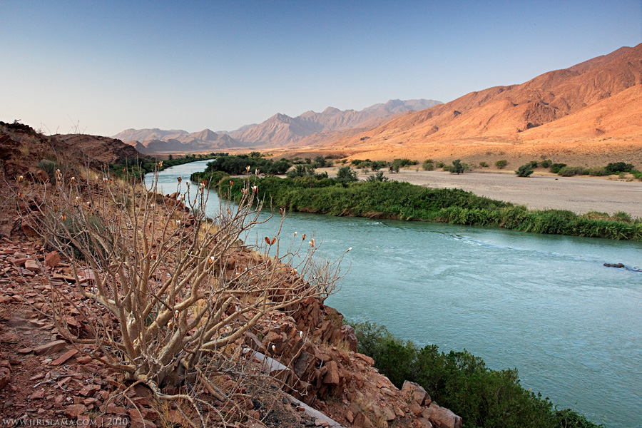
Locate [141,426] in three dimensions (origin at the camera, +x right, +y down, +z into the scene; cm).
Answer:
(-123, 145, 253)

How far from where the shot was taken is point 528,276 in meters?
11.4

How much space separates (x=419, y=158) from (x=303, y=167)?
22.9 metres

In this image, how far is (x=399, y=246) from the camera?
14.8 meters

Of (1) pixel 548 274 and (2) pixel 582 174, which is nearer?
(1) pixel 548 274

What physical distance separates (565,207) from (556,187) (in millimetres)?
8205

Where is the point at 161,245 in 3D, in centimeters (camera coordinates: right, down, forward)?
(-131, 25, 304)

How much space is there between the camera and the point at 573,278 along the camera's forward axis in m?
11.2

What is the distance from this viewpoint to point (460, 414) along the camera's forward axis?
4805mm

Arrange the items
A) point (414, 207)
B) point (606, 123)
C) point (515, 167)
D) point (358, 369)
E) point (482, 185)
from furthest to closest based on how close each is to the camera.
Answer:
point (606, 123)
point (515, 167)
point (482, 185)
point (414, 207)
point (358, 369)

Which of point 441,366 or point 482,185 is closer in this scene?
point 441,366

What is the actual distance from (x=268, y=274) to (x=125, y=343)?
149 centimetres

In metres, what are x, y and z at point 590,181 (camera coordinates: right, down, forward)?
(21.08, -2.54, 29.00)

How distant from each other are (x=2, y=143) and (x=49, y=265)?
6.17m

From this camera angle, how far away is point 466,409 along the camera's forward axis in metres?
4.80

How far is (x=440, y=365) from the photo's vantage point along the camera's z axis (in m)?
5.54

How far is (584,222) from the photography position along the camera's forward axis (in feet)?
53.2

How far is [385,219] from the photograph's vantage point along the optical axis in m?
20.8

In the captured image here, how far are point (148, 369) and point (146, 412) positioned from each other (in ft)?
1.15

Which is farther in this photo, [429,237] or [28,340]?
[429,237]

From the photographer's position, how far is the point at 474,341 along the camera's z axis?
758 centimetres

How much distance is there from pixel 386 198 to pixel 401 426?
17.9 m

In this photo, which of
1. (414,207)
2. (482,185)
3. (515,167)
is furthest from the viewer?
(515,167)
